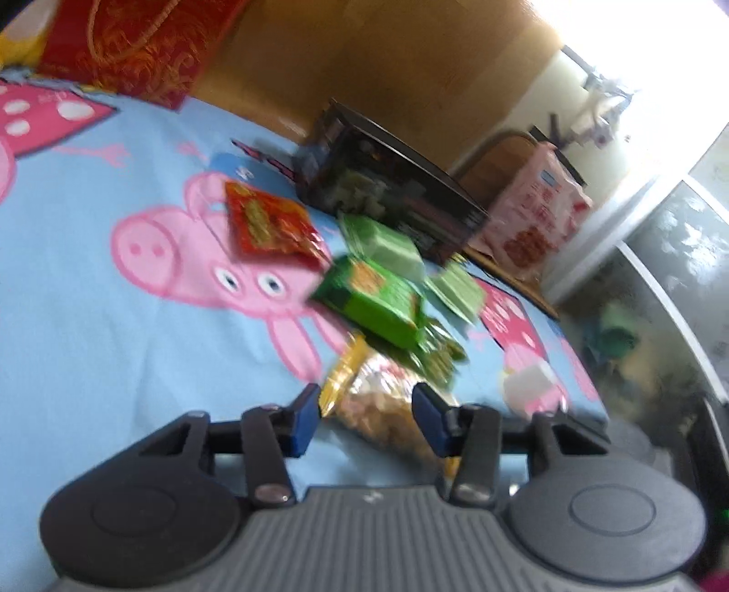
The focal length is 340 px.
farther one between the dark box at (400, 191) and the blue cartoon sheet at (91, 318) ... dark box
the yellow peanut bag at (387, 410) range from camera (m) ... 0.17
the red packet at (269, 222) to the yellow peanut bag at (387, 410) straight line (m) ... 0.15
the red packet at (269, 222) camera distance (m) ... 0.22
the point at (125, 131) camera distance (m) ... 0.20
camera range to the point at (349, 484) (m) ... 0.15
the point at (349, 484) to the blue cartoon sheet at (91, 318) straight line (m) ... 0.14
